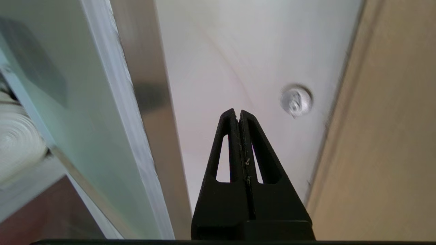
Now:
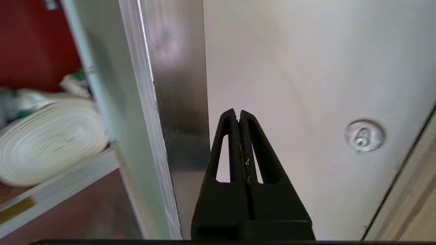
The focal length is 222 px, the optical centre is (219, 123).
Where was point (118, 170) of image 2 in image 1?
[65, 177]
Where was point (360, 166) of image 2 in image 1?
[296, 129]
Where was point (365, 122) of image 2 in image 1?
[295, 87]
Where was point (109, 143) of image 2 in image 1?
[48, 149]
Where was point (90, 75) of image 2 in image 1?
[7, 75]
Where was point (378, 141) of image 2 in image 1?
[308, 105]
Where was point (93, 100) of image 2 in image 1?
[19, 104]
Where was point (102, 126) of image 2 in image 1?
[37, 132]
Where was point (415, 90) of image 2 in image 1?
[329, 54]
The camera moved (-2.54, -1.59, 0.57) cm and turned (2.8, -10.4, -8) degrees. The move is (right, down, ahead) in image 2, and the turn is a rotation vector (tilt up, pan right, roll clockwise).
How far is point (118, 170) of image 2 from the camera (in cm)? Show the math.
Match in image 1: (65, 177)
Lens distortion: small
Without the rotation = (65, 177) rotated by (-2.8, 10.4, 8) degrees = (111, 165)
Parallax in x = 111 - 118 = -7 px, too small to triangulate
Estimated depth: about 75.9 cm
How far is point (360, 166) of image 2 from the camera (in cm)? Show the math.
Match in image 1: (296, 129)
Lens distortion: small
Without the rotation = (296, 129) rotated by (-2.8, 10.4, 8) degrees = (342, 155)
Parallax in x = 342 - 360 = -18 px
Pixels from centre = 342 - 219 = 123 px
Depth = (focal length * move right - pixels from centre * move ahead) / parallax = (222 * (-2.54) - 123 * 0.57) / (-18) = (-563.88 - 70.11) / (-18) = -633.99 / (-18) = 35.2 cm
